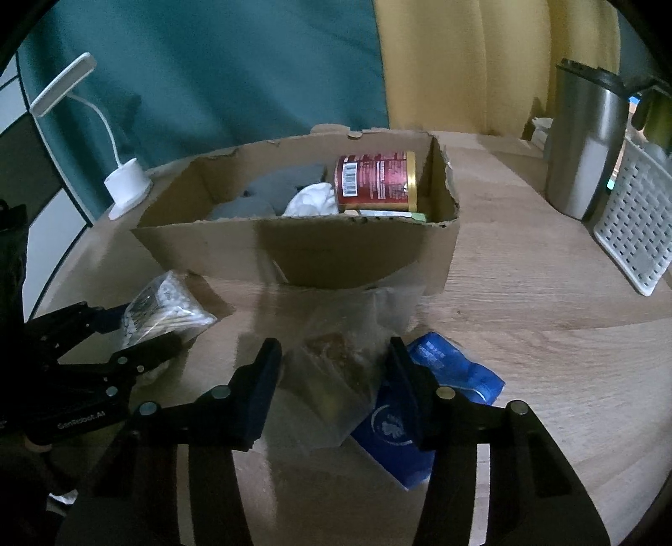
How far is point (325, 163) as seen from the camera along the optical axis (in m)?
0.224

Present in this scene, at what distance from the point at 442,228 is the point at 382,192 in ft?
0.242

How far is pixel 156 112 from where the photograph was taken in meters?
0.350

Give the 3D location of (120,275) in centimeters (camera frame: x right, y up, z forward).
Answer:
(-27.4, -0.3, 24.7)

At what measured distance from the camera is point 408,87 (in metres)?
0.299

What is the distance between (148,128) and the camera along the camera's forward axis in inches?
14.99

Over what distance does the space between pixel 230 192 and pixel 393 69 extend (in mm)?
288

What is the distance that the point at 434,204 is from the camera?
0.192 meters

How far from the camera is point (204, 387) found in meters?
0.147

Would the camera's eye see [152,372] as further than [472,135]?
No

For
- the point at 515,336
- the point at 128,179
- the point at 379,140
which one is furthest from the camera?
the point at 128,179

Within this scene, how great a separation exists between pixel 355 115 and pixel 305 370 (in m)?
0.399

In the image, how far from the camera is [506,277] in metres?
0.161

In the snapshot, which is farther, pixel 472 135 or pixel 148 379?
pixel 472 135

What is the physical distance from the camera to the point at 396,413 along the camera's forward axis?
4.18 inches

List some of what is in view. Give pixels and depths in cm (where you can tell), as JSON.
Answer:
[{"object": "clear bag", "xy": [336, 370]}, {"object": "cardboard box", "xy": [357, 252], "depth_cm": 14.1}]

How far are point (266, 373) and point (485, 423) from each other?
0.078m

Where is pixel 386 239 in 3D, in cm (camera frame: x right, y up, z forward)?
(2.7, 1.7, 12.8)
